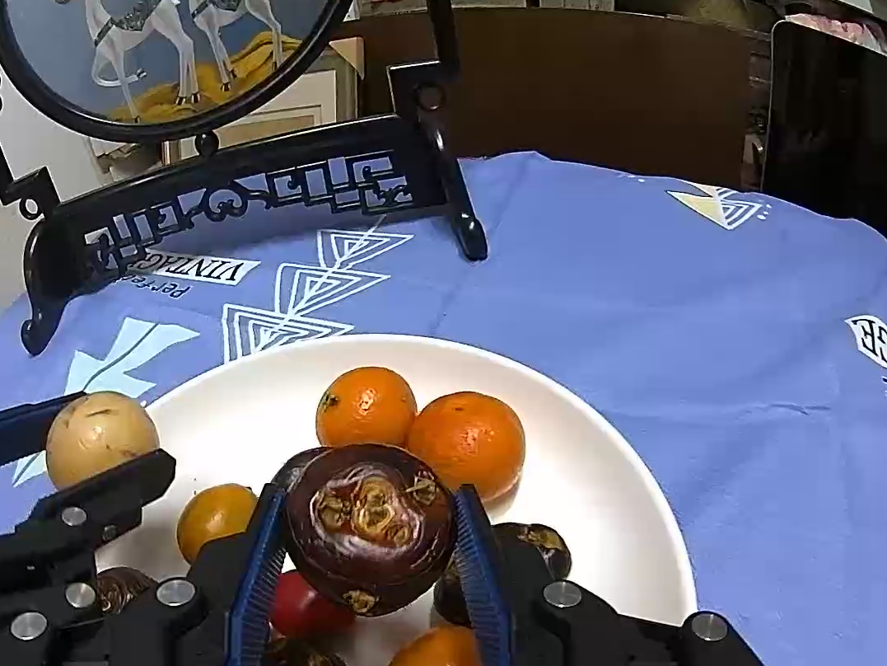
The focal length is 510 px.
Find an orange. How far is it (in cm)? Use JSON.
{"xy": [470, 438], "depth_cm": 17.9}
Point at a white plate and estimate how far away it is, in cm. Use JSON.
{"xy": [236, 419], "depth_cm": 24.0}
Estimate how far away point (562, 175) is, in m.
0.435
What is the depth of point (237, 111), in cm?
33.8
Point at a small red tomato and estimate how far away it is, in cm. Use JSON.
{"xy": [301, 613], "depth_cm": 14.9}
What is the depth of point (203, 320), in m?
0.344
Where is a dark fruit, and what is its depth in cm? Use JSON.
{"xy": [369, 527], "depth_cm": 10.4}
